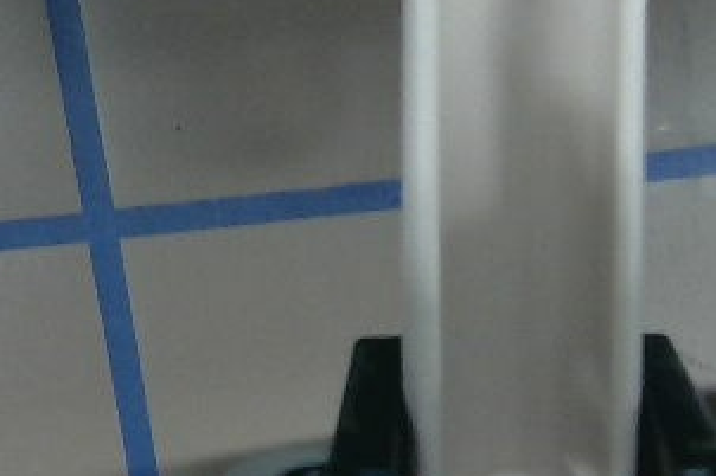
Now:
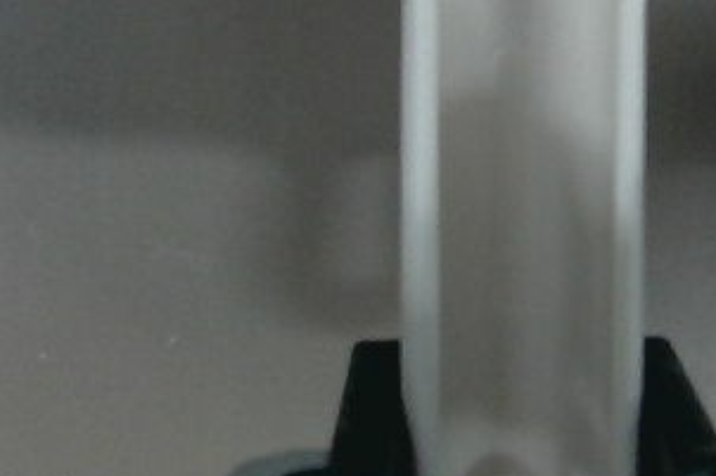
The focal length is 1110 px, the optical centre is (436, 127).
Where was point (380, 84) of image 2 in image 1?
out of view
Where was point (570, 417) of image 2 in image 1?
moved
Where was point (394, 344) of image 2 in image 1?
on the gripper
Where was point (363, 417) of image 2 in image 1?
on the gripper
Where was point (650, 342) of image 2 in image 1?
on the gripper
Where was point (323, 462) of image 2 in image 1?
on the gripper
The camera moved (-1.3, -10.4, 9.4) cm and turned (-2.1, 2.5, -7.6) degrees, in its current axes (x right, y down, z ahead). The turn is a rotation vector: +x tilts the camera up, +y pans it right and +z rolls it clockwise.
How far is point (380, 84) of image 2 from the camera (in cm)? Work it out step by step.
In image 1: out of view, so can't triangulate
Depth by eye: about 22.6 cm
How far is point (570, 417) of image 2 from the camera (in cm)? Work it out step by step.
In image 1: it moved, so can't triangulate
Depth by eye: about 15.2 cm
